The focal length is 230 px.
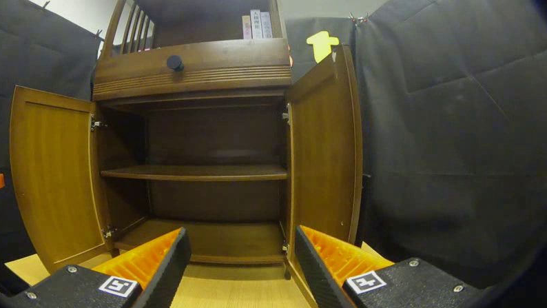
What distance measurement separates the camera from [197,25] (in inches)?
28.81

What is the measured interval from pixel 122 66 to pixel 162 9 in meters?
0.472

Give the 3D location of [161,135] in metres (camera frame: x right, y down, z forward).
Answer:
(-0.404, -0.071, 0.723)

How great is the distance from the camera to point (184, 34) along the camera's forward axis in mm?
733

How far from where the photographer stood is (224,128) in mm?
741

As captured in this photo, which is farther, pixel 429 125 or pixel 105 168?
pixel 429 125

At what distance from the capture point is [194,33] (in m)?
0.734

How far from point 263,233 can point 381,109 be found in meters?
0.803

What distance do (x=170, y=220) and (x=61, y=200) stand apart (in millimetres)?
484

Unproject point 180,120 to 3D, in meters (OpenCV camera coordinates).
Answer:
(-0.328, -0.133, 0.725)

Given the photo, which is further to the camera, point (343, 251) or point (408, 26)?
point (408, 26)

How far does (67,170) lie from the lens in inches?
12.90

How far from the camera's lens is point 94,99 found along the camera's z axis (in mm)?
398

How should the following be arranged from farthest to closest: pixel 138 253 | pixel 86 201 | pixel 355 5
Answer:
pixel 355 5, pixel 86 201, pixel 138 253

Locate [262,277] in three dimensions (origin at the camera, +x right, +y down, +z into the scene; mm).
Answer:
(-17, 399, 538)

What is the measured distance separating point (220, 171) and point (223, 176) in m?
0.072

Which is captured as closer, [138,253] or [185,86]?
[138,253]

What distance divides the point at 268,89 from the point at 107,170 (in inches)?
18.91

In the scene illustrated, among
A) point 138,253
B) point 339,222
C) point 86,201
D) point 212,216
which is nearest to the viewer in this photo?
point 138,253

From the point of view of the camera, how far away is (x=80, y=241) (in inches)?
13.55

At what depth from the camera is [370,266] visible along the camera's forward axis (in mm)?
89

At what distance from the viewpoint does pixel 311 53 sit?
1.177 metres

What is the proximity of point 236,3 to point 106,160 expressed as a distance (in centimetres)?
78.8
